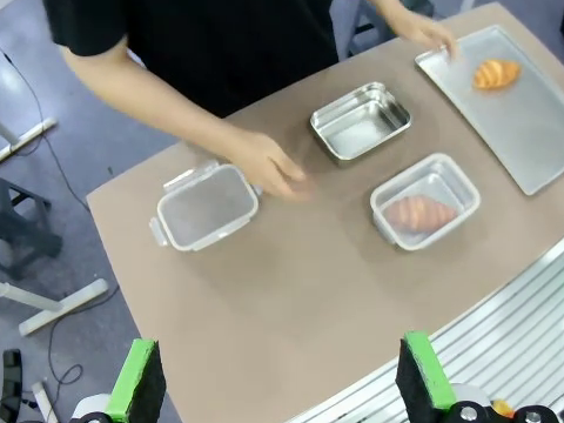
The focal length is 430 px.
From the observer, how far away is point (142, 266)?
0.798m

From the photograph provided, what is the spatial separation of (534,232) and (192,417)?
0.753m

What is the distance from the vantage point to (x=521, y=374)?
0.786m

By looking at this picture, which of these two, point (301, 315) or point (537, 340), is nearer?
point (301, 315)

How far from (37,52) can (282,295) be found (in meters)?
2.518

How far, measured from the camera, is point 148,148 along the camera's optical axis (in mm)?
1959

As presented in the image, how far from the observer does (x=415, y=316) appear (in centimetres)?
72.6

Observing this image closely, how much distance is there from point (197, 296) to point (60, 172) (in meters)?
1.574

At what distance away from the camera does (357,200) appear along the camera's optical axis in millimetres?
815

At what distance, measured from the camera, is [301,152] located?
0.863 m

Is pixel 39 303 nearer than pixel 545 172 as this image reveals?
No

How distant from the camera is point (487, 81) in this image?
34.22 inches

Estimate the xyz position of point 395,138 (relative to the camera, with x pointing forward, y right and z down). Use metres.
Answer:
(0.856, 0.235, -0.153)

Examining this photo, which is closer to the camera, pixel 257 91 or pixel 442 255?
pixel 442 255

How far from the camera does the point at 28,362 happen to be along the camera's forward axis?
1.630m

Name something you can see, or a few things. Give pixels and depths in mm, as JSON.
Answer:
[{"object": "croissant", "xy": [497, 74], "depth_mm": 859}]

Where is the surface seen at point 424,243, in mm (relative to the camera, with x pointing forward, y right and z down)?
(714, 249, 55)

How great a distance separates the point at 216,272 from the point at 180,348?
0.158 m
